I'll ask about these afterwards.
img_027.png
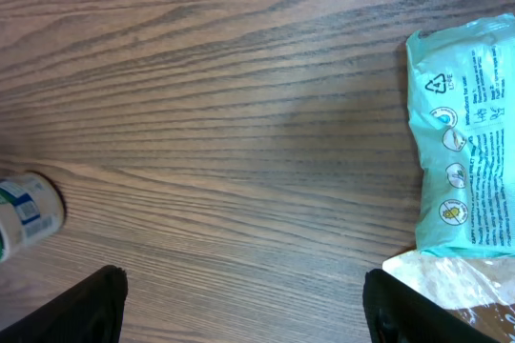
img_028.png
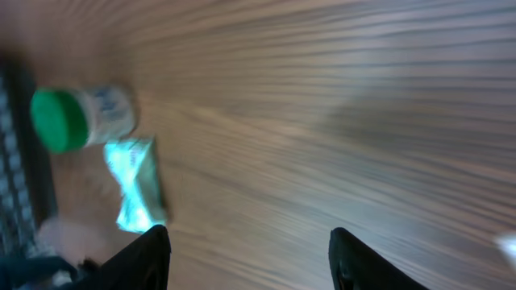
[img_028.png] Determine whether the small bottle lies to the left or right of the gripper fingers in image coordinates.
Left
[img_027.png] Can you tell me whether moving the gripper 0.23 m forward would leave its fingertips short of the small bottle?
Nope
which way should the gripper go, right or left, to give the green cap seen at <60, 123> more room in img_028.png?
Right
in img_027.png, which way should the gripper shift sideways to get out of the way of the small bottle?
Right
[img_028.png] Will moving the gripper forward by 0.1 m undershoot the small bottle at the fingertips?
Yep
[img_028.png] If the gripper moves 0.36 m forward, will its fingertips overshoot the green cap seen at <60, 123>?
Yep
